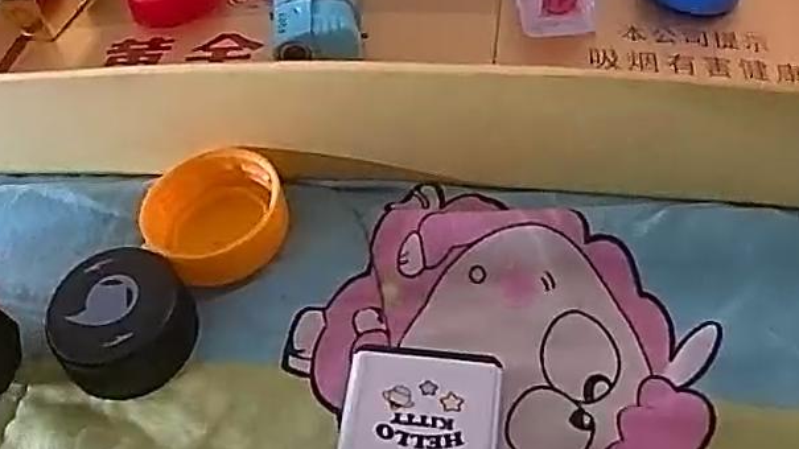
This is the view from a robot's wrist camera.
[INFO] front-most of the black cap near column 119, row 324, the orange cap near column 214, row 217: the black cap
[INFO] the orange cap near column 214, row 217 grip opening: 3 centimetres
